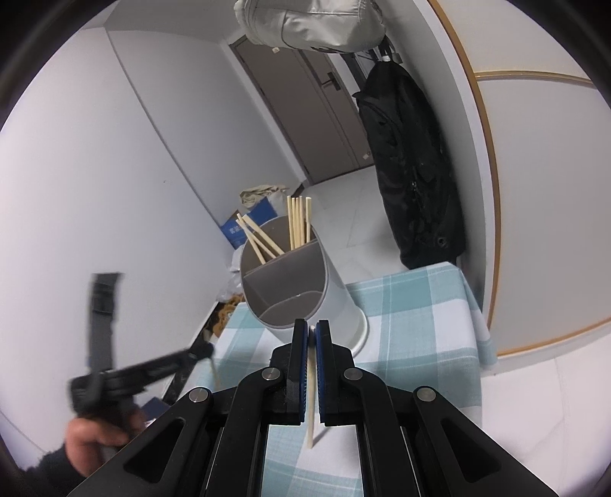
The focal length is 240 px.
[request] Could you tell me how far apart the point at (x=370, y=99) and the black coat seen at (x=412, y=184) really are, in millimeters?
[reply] 161 millimeters
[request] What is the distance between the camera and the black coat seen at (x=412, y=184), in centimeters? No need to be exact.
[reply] 35 centimeters
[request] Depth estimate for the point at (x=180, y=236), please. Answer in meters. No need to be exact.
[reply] 1.17 meters
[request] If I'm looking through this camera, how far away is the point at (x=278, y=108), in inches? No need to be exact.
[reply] 82 inches
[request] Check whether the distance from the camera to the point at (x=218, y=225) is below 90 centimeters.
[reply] No
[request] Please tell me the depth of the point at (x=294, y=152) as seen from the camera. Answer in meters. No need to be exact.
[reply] 2.37 meters
